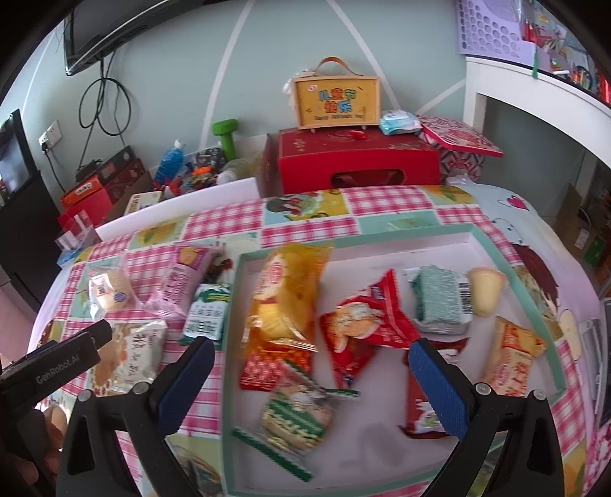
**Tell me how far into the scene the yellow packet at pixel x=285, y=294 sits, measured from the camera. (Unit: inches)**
6.6 inches

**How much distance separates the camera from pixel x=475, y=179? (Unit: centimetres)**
48.4 centimetres

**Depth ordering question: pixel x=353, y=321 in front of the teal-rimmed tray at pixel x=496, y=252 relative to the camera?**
yes

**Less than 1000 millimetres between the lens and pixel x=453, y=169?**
yes

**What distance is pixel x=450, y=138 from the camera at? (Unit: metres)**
0.384 metres

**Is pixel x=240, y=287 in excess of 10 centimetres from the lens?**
yes

